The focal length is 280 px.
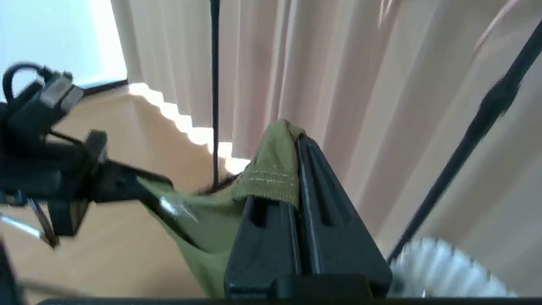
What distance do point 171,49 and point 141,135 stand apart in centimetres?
53.3

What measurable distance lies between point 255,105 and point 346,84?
1.225 ft

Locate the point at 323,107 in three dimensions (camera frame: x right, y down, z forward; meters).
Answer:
(0.165, -0.146, 0.861)

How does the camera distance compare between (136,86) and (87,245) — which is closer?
(87,245)

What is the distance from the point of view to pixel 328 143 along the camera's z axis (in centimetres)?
91.2

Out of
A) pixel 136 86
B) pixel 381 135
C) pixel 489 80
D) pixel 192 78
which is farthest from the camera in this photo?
pixel 136 86

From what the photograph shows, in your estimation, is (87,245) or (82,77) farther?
(82,77)

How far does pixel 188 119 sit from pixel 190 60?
0.333m

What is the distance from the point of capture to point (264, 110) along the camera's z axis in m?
1.015

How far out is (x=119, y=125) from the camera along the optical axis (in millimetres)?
1515

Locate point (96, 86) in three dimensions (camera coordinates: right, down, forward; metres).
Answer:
(-1.130, -0.435, 1.765)

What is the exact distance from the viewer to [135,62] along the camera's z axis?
57.51 inches

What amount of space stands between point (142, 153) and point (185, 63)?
1.682 ft

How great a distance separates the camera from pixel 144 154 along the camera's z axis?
1354 millimetres

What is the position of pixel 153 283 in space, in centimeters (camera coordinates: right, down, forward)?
(-39.0, 43.2, 90.7)

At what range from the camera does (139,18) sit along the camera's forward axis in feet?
3.952

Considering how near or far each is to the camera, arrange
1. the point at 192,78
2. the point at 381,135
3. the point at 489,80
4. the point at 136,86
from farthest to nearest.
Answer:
the point at 136,86
the point at 192,78
the point at 381,135
the point at 489,80

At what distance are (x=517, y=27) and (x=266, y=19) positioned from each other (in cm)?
57.8

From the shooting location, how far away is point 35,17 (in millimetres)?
1416

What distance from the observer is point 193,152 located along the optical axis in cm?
137.4

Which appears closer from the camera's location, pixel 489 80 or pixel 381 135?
pixel 489 80

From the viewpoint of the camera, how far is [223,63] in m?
1.067

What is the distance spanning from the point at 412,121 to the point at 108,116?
5.166 feet
